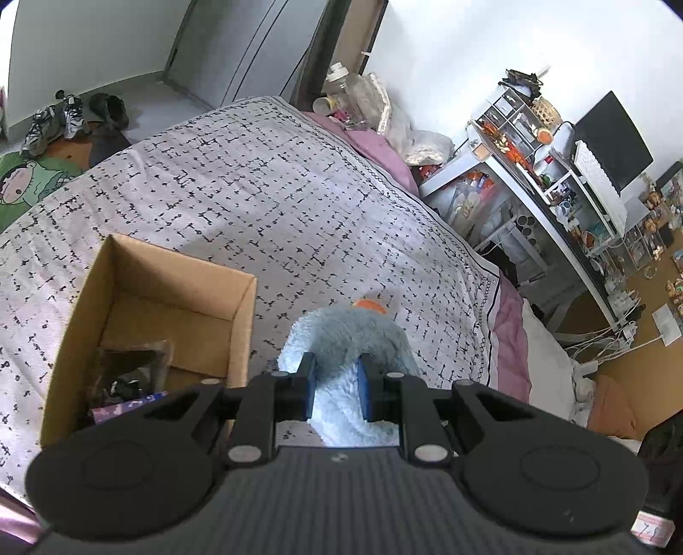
### Please tell me the depth of the point at column 361, row 266 as seen from the camera.
51.9cm

### Please tell me the depth of the point at column 455, row 243 as seen from the camera.
74.4cm

### Please tell me the depth of the point at column 329, row 138 as seen from the camera.
69.4cm

### Please tell me the depth of the point at column 555, row 193 as seen from the camera.
86.6cm

### Please tell me the depth of the point at column 435, row 70 as seen from the camera.
93.6cm

### Please tell me the depth of the point at column 468, row 93 as seen from the camera.
93.7cm

### i need the depth for the point at column 139, row 116
105.8cm

